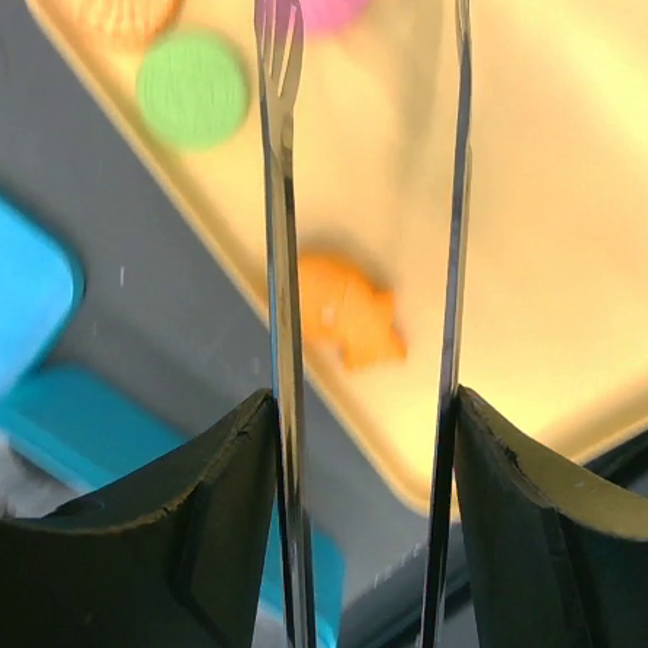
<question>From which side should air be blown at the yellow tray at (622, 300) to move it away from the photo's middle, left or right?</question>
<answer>left</answer>
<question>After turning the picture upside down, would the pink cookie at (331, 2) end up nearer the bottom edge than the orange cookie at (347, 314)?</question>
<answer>yes</answer>
